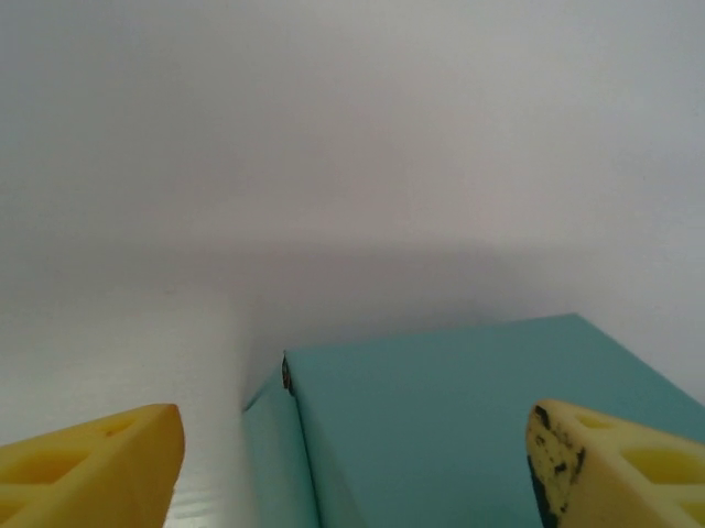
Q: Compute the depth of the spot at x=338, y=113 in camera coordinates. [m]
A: Estimated at 0.165 meters.
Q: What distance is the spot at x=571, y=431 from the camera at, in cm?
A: Somewhere near 7.6 centimeters.
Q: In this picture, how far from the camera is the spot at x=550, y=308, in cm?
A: Roughly 22.6 centimeters from the viewpoint.
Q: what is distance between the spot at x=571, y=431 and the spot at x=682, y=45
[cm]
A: It's about 33.2 centimeters.
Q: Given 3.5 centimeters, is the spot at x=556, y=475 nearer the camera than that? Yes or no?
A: No.
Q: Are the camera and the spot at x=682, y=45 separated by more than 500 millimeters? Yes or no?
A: No.
